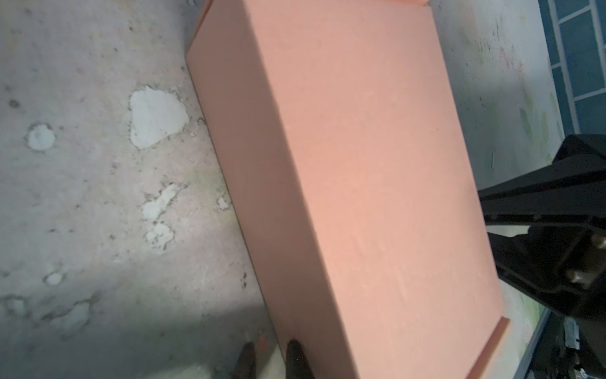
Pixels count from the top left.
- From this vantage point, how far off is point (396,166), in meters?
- The camera is 0.105 meters from point (396,166).
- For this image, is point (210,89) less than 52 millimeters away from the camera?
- no
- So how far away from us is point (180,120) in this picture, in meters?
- 0.091 meters, roughly.
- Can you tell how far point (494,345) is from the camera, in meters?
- Roughly 0.128 meters from the viewpoint.
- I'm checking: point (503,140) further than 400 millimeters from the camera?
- no
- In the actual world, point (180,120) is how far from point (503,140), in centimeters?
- The distance is about 33.4 centimeters.
